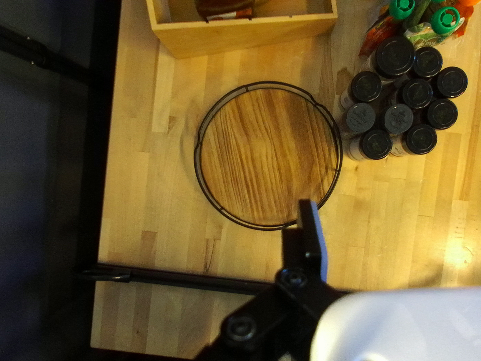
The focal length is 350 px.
**What's the camera depth reading for the black-lidded spice jar located at 371,144 (centimetres)? A rough figure will do.**
Roughly 50 centimeters

**Any idea how wide the black-lidded spice jar located at 371,144 is (centimetres)? A rough figure will do.**
Roughly 4 centimeters

